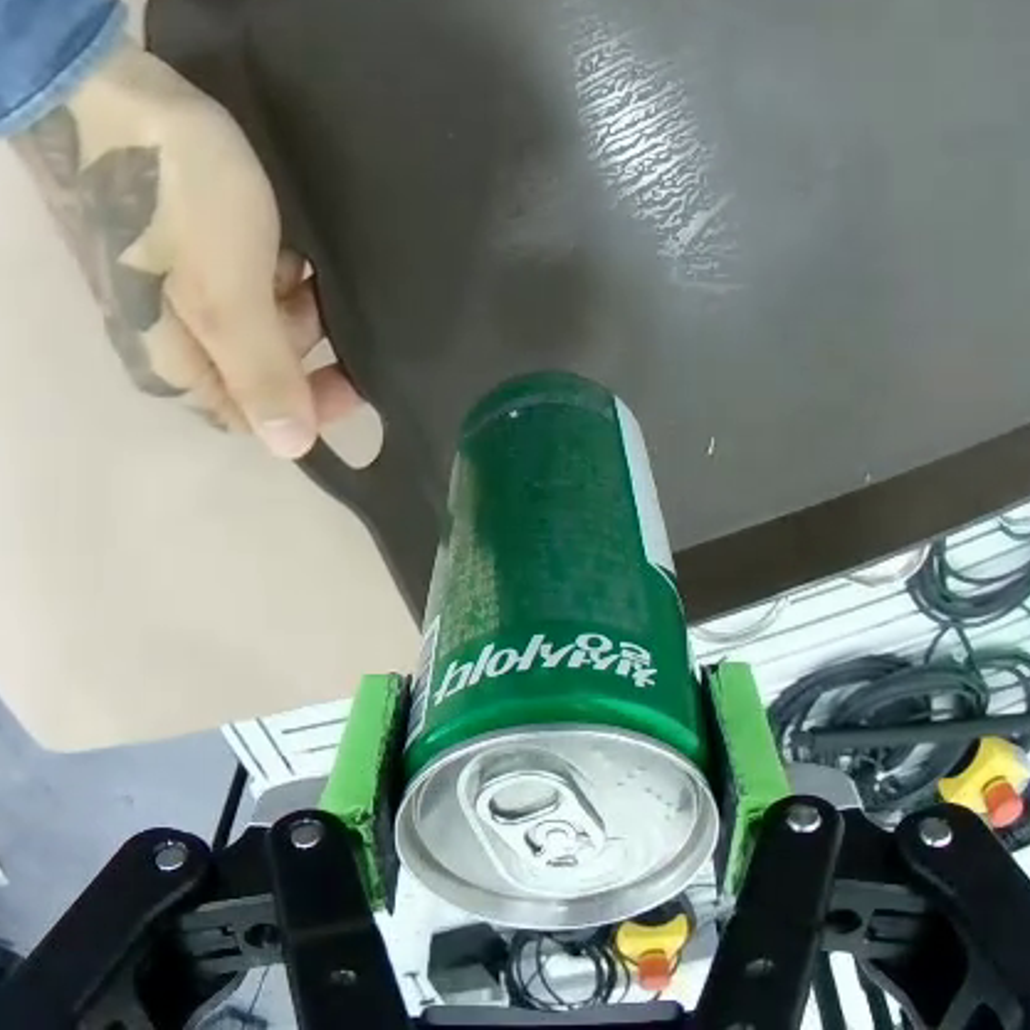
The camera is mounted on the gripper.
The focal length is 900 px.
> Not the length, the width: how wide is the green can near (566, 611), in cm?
4.2cm
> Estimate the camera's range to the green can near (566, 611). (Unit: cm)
13.1cm
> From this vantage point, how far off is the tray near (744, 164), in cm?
27.1cm
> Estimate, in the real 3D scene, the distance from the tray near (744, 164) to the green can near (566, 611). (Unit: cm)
20.2cm
